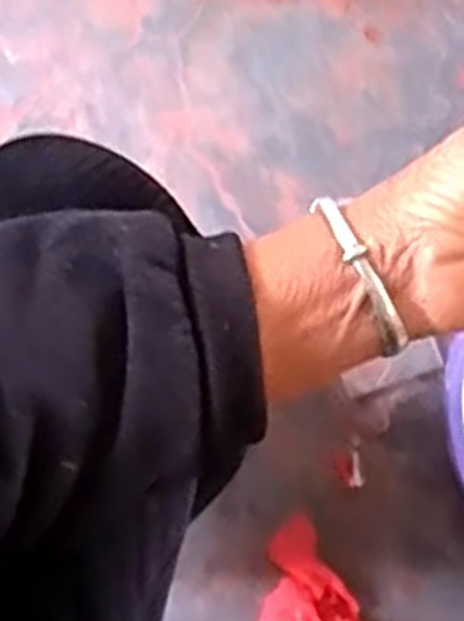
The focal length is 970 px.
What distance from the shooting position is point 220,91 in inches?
34.28

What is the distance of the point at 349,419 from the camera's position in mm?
794

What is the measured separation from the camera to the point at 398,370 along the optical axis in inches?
31.19

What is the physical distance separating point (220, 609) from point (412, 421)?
0.204 meters

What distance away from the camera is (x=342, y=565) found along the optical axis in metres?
0.776

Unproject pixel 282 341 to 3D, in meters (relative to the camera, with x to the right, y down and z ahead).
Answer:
(0.017, 0.010, 0.329)

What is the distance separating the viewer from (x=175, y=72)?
87.2 cm

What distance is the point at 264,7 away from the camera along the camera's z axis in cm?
88.3

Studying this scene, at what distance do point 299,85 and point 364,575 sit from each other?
42.2cm

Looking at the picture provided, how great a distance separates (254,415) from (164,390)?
0.036m

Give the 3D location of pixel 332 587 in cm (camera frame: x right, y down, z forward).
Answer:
(7.7, 20.6, 76.0)

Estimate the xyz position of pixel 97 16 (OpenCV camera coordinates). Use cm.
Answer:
(-12.4, -27.0, 88.4)

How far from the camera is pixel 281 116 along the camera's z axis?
2.860 feet

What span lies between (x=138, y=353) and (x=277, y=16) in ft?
2.110

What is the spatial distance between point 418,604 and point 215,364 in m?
0.516

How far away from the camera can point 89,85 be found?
87.3cm

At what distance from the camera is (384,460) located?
2.589ft
